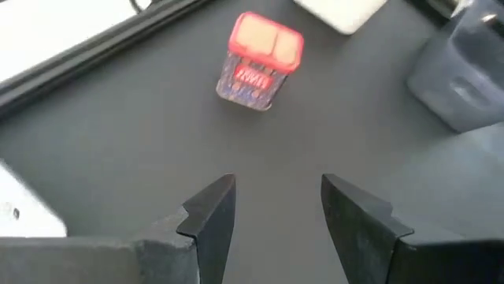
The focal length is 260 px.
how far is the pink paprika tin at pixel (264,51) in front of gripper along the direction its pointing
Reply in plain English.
In the gripper's forward direction, the gap from the tips to the pink paprika tin at pixel (264,51) measures 147 mm.
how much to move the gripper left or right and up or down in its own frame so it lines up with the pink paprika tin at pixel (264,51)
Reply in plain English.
The alignment correction needed for the pink paprika tin at pixel (264,51) in the tool frame is 1 mm to the left and 55 mm up.
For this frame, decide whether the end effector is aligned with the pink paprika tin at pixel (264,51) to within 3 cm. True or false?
False
